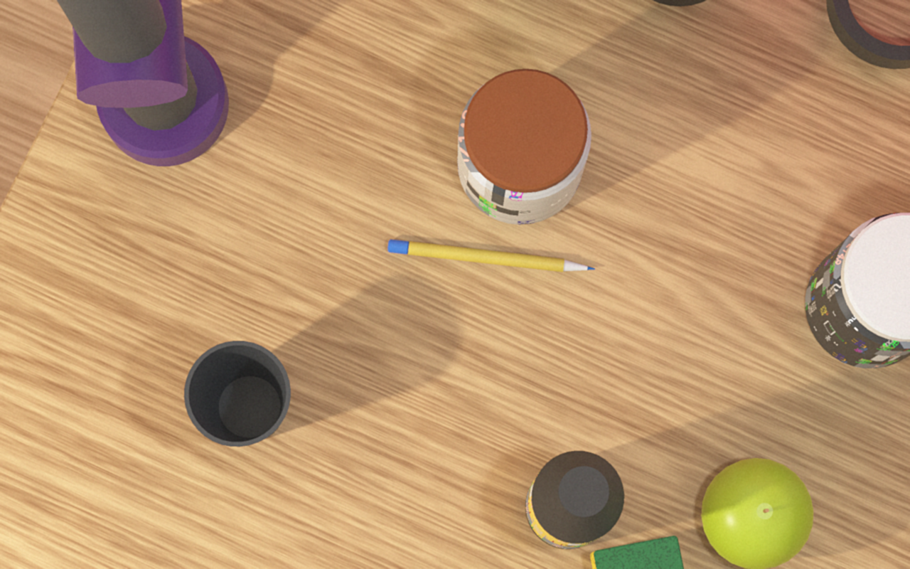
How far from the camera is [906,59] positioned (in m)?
1.48

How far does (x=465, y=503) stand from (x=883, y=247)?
33.0cm

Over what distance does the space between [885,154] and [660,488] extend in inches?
11.04

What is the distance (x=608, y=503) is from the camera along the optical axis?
1.31m

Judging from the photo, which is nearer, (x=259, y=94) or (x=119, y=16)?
(x=119, y=16)

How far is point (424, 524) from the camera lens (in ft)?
4.76

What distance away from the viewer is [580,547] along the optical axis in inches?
56.93

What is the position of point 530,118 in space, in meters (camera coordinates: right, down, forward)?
(0.049, -0.106, 1.379)

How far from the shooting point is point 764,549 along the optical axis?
4.557 feet

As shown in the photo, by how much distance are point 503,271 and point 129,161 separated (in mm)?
270

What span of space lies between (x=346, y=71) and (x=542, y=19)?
0.465ft

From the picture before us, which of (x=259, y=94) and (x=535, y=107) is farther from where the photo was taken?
(x=259, y=94)

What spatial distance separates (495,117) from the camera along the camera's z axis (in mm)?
1379

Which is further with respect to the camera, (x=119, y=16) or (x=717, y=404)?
(x=717, y=404)

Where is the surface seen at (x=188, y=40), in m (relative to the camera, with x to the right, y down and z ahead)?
(-0.181, -0.166, 1.468)

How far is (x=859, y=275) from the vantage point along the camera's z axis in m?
1.34

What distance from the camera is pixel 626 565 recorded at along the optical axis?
4.622ft
